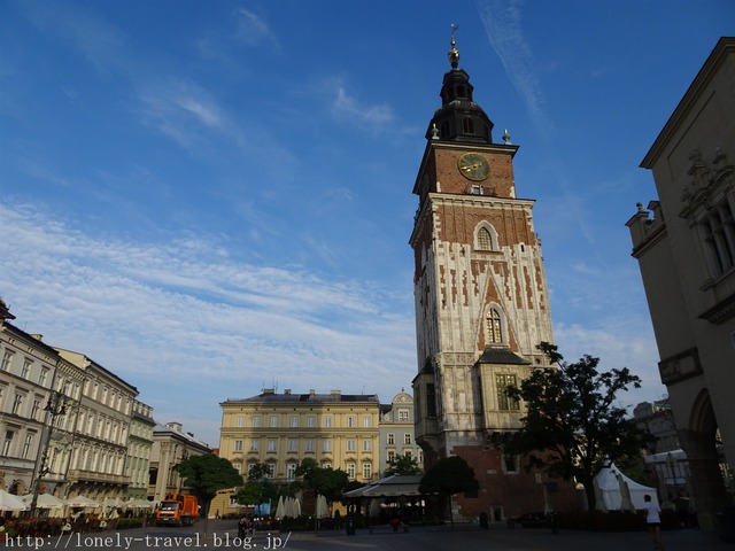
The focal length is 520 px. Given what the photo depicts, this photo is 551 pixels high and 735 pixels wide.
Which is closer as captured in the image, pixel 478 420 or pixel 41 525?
pixel 41 525

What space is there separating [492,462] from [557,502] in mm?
5072

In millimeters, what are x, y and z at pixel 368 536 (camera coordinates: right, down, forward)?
(32, 14584, 28938)

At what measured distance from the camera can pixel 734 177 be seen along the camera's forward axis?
16.0 metres

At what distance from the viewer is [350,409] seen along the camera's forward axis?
7594 cm

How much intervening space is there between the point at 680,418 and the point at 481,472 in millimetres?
18480

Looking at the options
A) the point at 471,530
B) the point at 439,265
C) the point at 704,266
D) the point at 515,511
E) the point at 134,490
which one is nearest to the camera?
the point at 704,266

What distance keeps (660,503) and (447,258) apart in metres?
23.3

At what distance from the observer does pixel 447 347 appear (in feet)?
128

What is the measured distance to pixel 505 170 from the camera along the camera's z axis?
154 ft

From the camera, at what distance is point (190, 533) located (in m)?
36.2

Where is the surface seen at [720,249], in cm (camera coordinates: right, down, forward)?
(1147, -84, 1684)

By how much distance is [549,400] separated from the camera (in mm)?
28172

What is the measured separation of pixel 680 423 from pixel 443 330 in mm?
20931

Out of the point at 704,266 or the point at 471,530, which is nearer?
the point at 704,266

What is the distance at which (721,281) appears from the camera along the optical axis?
54.4 feet

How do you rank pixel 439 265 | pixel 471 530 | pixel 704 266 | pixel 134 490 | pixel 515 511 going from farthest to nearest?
pixel 134 490
pixel 439 265
pixel 515 511
pixel 471 530
pixel 704 266

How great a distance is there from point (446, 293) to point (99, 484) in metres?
39.7

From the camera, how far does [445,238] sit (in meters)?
42.8

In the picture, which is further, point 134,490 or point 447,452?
point 134,490

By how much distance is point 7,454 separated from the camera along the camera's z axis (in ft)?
116

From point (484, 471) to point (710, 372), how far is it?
21.6 m

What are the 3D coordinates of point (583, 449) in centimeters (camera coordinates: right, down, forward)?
(1173, 942, 2808)
